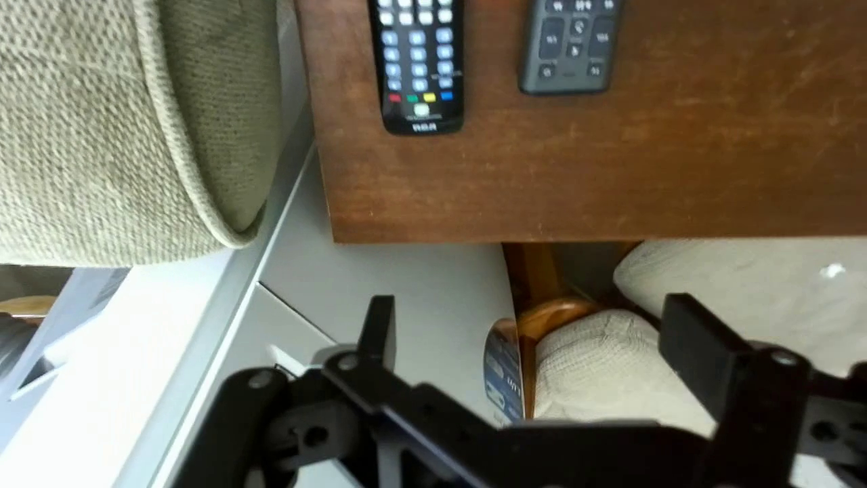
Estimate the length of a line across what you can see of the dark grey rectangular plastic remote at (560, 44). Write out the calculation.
Physical size ≈ 4.7 cm
Edges: (528, 39), (612, 53)
Size in pixels = √((612 − 528)² + (53 − 39)²) = 85 px
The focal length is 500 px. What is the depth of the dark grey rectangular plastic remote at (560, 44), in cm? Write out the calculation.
Depth = focal length × physical size ÷ size in pixels = 500 × 4.7 ÷ 85 = 27.6 cm
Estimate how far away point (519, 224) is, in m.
0.372
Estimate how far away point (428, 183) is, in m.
0.348
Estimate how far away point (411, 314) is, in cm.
50.2
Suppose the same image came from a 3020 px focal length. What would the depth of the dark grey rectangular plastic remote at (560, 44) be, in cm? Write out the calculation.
Depth = focal length × physical size ÷ size in pixels = 3020 × 4.7 ÷ 85 = 167.0 cm
